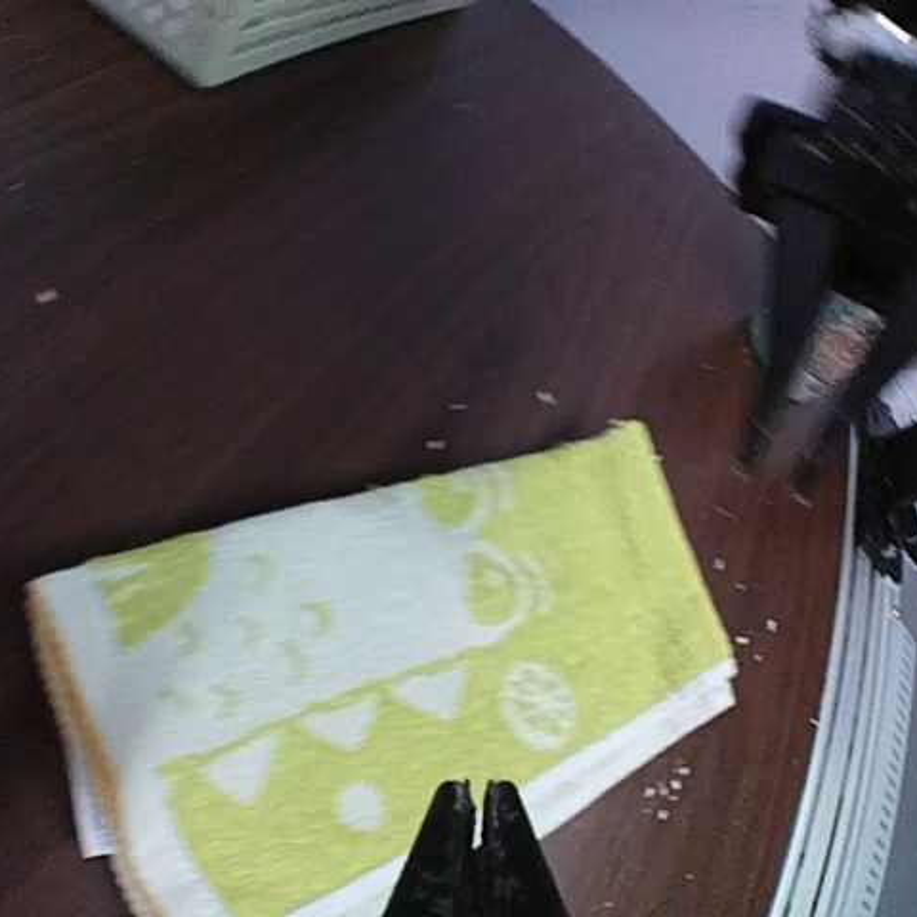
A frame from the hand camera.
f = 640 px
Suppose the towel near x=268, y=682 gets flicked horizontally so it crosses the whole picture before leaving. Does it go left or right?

right

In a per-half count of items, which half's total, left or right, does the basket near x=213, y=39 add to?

left

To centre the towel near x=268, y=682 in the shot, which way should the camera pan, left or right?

left

